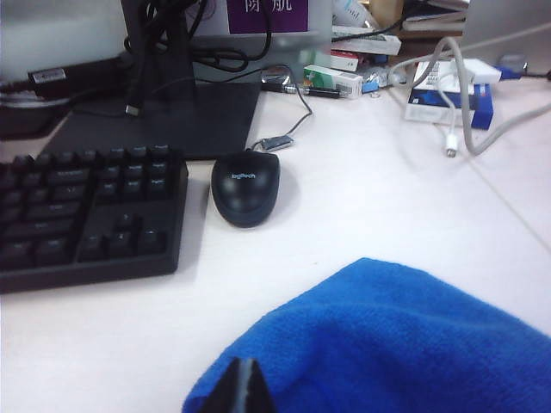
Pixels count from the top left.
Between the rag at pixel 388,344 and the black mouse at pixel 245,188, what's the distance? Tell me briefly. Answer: About 19.0cm.
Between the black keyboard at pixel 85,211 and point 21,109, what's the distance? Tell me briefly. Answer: About 35.2cm.
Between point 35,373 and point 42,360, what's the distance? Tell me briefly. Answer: About 0.8cm.
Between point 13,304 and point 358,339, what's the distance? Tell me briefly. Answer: About 24.3cm.
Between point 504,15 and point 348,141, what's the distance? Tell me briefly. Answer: About 34.6cm.
